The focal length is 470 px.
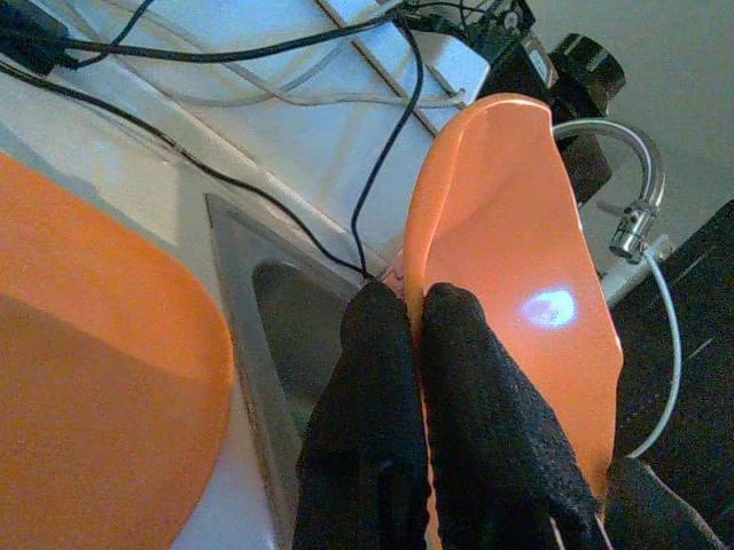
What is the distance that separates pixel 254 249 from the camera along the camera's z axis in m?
0.42

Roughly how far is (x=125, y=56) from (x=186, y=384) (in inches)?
13.54

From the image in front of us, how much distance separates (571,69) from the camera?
70.0cm

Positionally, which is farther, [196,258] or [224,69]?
[224,69]

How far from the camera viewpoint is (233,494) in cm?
19.2

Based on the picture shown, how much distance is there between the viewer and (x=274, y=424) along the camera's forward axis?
9.57 inches

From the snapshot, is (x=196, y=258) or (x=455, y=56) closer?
(x=196, y=258)

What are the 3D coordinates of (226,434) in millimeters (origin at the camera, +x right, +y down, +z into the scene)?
(-67, 73, 216)

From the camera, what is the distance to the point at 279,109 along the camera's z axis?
1.600 ft

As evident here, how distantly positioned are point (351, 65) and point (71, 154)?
289 mm

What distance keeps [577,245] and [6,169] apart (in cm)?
26.6

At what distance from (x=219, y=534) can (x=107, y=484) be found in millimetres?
50

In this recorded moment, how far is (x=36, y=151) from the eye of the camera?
0.27 meters

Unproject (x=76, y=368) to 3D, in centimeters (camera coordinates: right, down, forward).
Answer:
(-10.9, 3.3, 17.0)

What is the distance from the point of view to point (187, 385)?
20.4 centimetres

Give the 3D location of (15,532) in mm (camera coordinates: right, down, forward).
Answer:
(-91, 65, 119)

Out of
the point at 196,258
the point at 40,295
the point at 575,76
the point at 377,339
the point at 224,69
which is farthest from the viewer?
the point at 575,76

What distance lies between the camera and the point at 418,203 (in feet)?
0.33

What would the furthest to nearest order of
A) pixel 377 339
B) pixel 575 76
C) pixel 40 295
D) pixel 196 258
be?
pixel 575 76 > pixel 196 258 > pixel 40 295 > pixel 377 339

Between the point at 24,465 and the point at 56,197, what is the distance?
143 mm

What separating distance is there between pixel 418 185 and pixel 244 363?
0.20 metres

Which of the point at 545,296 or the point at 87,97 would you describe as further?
the point at 87,97

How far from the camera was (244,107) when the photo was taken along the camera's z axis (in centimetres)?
47.4
